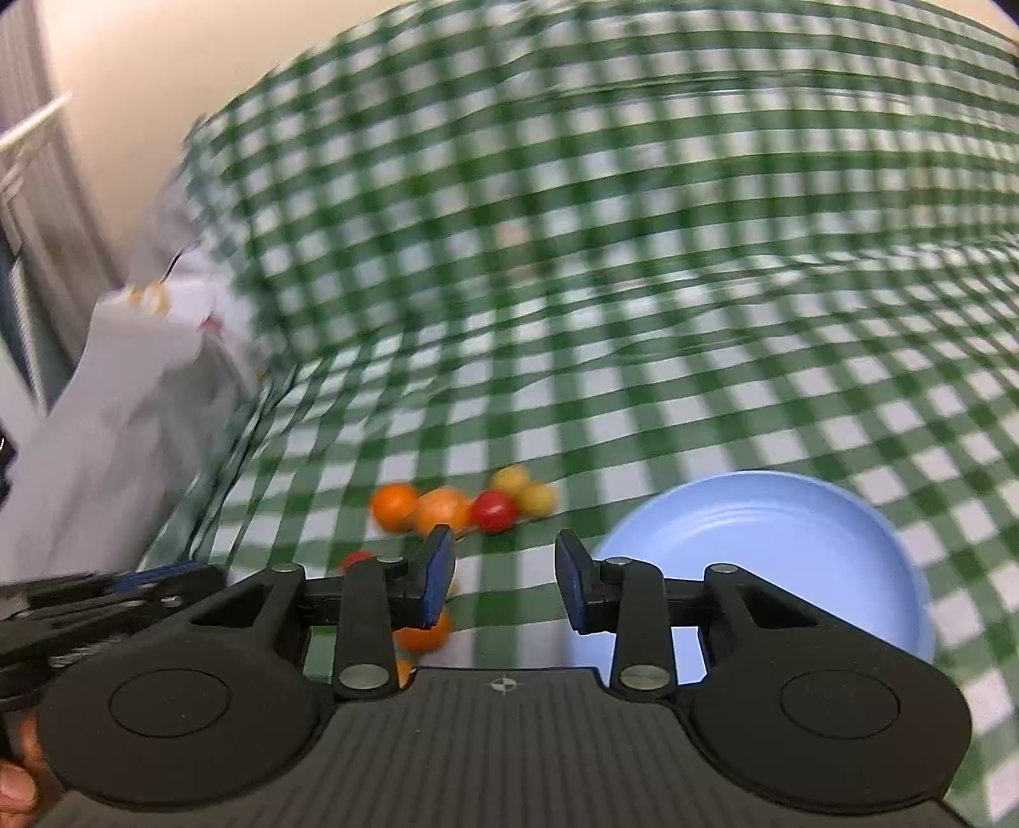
Query: The plate at (763,548) is where the fruit at (494,509) has to end up. Which way does it move, left or right?
A. right B. left
Result: A
Query: In this gripper camera view, is the fruit at (494,509) too wide to fit between fingers that open to 0.066 meters?
A. Yes B. No
Result: B
